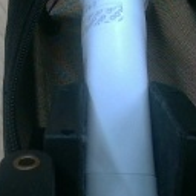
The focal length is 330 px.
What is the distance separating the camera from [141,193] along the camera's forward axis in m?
0.090

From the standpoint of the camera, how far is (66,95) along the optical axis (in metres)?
0.097

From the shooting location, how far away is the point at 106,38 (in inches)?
4.40

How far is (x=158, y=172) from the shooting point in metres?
0.090

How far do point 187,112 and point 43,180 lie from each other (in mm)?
41

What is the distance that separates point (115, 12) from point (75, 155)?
6.0cm

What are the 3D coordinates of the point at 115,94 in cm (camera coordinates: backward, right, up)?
(-10.0, 0.5, 0.1)

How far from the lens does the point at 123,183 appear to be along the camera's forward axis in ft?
0.297

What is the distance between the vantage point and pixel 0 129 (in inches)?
6.72

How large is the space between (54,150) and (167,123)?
2.9cm

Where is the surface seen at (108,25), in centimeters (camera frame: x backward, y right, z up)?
(-11.5, 0.3, 2.5)

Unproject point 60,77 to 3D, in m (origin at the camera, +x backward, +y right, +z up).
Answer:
(-0.188, -0.021, 0.012)

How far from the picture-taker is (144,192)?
90mm

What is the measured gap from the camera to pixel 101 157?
93 millimetres

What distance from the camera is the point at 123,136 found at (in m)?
0.095
